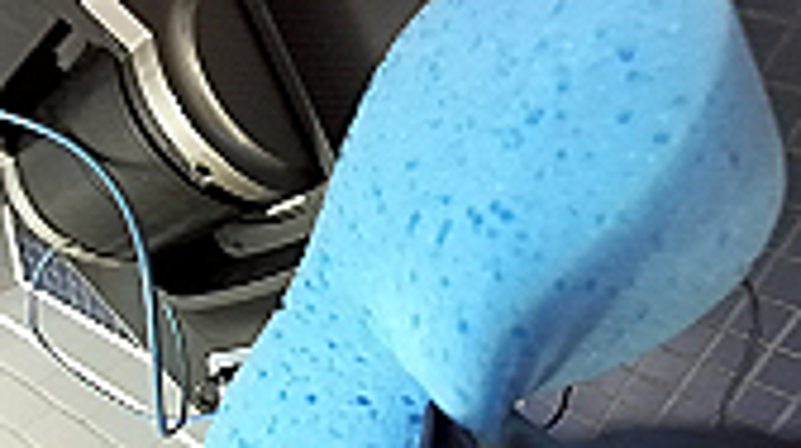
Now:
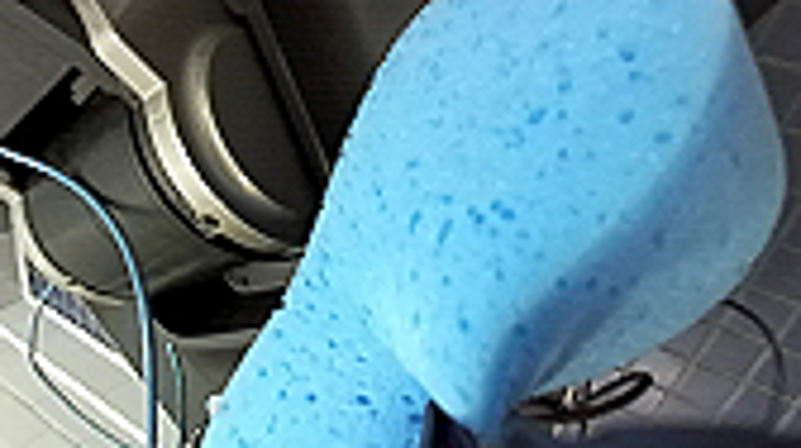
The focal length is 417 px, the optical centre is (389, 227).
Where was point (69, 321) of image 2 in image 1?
[62, 303]
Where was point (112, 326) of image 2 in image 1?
[108, 291]
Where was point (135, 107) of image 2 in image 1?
[124, 59]
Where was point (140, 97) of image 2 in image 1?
[128, 49]
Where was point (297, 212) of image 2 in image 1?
[288, 160]
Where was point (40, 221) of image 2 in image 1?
[35, 184]
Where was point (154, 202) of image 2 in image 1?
[149, 155]
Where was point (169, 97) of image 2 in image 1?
[158, 50]
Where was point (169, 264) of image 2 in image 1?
[166, 221]
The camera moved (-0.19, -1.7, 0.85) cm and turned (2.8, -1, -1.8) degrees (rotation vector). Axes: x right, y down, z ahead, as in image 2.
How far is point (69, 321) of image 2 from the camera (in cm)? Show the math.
Match in image 1: (62, 303)
Lens distortion: small
With the camera's turn undone = (62, 303) rotated by (-2.8, 1, 1.8) degrees = (68, 313)
Shift in y = 313 − 321 = -8 px, too small to triangulate
Depth ≈ 102.3 cm
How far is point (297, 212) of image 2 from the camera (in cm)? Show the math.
Match in image 1: (288, 160)
Lens distortion: small
With the camera's turn undone = (288, 160) rotated by (-2.8, 1, 1.8) degrees = (298, 178)
Shift in y = 178 − 212 = -34 px
Pixels from centre = 178 − 227 = -49 px
Depth = (focal length × move down − pixels from centre × move ahead) / shift = (417 × (-1.7) − (-49) × 0.85) / (-34) = (-708.9 − (-41.65)) / (-34) = -667.25 / (-34) = 19.6 cm
